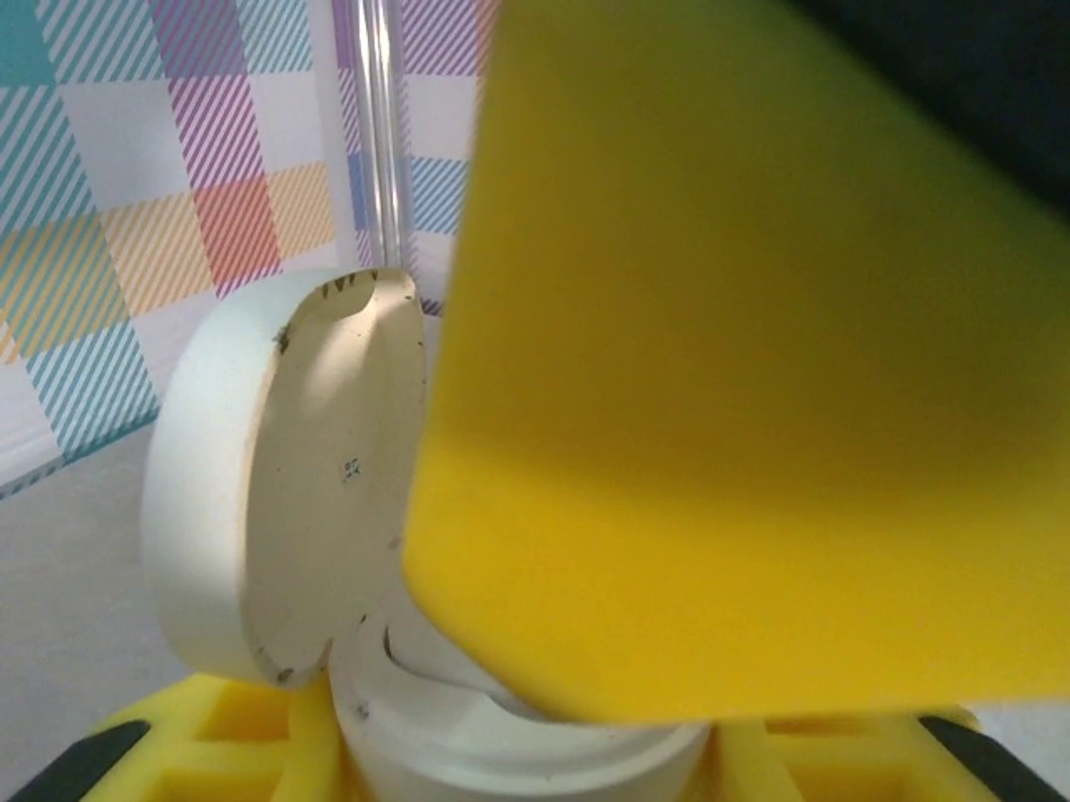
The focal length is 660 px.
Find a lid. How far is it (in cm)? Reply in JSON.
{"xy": [243, 568], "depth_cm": 4.7}
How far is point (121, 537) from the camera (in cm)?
42.4
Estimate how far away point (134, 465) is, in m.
0.496
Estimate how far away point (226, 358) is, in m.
0.049
